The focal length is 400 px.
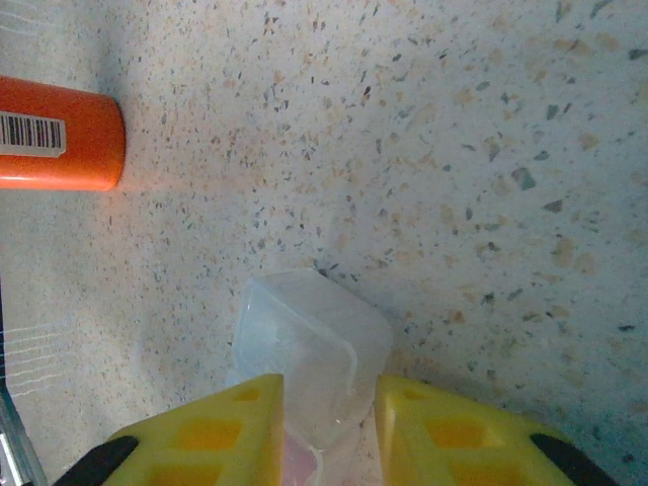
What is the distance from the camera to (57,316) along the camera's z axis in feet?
1.078

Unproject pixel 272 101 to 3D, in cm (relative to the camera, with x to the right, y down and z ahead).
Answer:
(-1.7, -4.6, 12.5)

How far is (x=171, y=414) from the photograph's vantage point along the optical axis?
7.1cm

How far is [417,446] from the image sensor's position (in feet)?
0.198

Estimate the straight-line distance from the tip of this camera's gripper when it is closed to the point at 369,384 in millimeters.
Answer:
9

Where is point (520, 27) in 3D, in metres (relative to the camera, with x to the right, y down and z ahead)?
(0.037, -0.042, 0.075)

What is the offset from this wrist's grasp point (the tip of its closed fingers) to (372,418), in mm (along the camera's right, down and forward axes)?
(11, 12, 13)

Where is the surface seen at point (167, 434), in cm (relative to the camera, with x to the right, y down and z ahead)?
(-2.6, 3.1, 6.4)

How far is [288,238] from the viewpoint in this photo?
12.4 centimetres

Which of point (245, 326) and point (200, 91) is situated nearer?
point (245, 326)

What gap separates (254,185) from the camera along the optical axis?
13.4cm

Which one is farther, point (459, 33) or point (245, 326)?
point (245, 326)

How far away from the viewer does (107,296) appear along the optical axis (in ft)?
0.790

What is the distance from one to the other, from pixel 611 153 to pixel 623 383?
0.040 m

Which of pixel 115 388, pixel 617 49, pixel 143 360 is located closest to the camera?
pixel 617 49

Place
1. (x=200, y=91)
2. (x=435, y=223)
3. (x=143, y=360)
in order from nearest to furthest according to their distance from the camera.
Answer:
(x=435, y=223), (x=200, y=91), (x=143, y=360)

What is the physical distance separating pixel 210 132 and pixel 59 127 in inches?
3.40

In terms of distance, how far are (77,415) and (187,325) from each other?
0.214 m

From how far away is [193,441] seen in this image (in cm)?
7.1

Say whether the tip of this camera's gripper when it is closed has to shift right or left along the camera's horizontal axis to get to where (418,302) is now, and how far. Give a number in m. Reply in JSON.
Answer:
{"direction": "right", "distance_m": 0.021}

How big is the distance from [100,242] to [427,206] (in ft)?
0.729

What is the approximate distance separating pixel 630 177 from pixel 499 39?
0.118ft

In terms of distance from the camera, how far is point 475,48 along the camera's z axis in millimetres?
81

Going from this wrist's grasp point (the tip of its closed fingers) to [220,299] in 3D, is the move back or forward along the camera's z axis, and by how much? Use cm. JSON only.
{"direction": "forward", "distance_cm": 6.1}

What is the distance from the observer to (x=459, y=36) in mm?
83

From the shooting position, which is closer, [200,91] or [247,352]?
[247,352]
